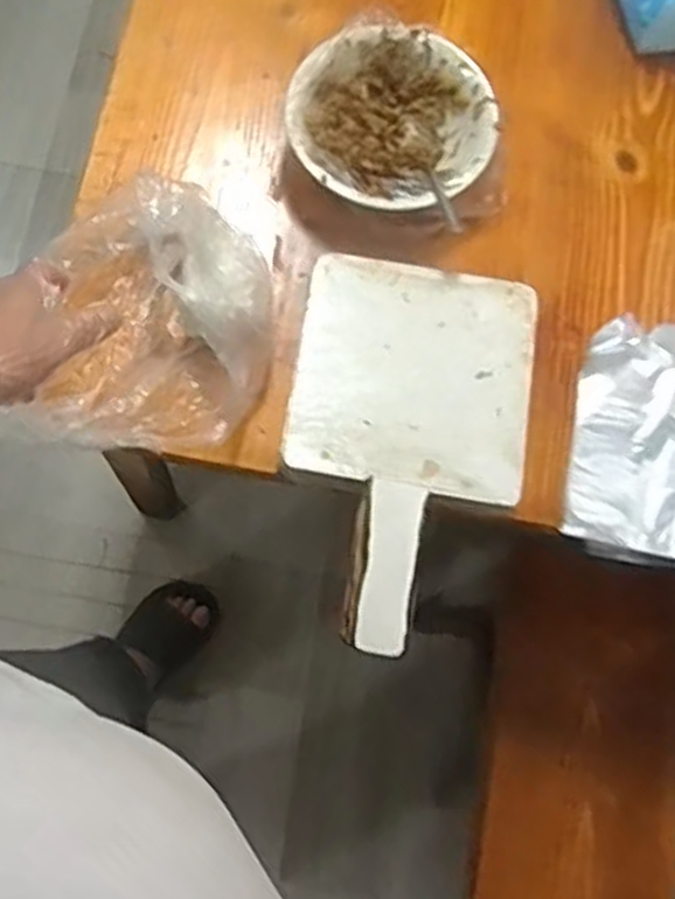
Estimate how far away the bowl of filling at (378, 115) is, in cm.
74.7
